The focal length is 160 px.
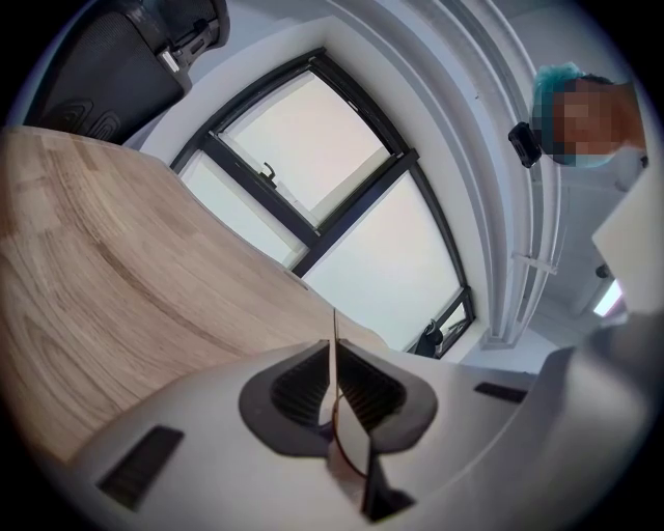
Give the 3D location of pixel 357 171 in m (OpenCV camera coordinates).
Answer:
(0.147, -0.554, 0.857)

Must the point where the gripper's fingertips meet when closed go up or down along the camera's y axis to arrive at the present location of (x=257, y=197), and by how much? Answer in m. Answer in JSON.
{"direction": "up", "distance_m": 0.390}

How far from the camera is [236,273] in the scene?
28.8 centimetres

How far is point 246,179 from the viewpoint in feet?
2.198

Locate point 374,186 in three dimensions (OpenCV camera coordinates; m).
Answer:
(0.234, -0.441, 0.822)

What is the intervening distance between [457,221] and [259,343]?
1.407 m

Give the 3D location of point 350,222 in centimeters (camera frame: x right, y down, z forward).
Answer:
(9.6, -23.0, 85.2)

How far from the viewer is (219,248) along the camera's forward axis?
0.990ft

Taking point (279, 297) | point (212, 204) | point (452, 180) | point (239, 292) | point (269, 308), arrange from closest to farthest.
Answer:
point (239, 292), point (269, 308), point (279, 297), point (212, 204), point (452, 180)

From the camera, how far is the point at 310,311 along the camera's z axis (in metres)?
0.432

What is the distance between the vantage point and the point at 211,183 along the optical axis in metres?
0.638

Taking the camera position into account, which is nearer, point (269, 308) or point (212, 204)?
point (269, 308)

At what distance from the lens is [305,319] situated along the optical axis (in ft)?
1.204

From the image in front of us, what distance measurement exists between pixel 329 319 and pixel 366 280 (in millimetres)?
685

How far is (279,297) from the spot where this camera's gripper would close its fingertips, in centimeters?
28.5

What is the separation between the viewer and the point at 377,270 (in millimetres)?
1121

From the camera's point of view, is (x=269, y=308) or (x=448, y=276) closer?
(x=269, y=308)

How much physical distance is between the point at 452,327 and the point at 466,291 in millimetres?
813

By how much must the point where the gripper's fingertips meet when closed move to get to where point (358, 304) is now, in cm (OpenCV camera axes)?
(18.9, 26.1, 106.4)

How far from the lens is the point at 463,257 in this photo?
49.70 inches

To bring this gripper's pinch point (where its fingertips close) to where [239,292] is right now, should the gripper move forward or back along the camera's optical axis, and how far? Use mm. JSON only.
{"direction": "forward", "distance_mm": 140}

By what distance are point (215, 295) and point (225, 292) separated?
0.023 m

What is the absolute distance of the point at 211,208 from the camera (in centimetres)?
68.2

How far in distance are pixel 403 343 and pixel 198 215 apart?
1955 mm

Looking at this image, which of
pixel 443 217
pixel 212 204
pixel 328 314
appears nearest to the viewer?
pixel 328 314

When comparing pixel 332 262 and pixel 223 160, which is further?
pixel 332 262

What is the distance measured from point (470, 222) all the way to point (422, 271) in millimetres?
558
